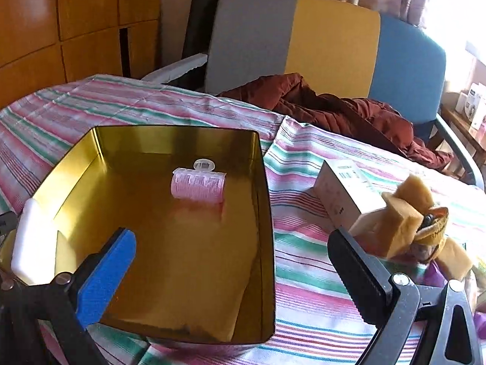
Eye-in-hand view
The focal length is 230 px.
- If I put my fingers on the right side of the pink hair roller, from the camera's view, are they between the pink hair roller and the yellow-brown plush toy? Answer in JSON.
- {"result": "yes"}
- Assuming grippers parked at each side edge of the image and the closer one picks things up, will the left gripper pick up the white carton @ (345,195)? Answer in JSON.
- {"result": "no"}
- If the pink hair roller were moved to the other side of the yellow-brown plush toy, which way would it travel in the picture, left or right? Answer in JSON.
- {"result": "right"}
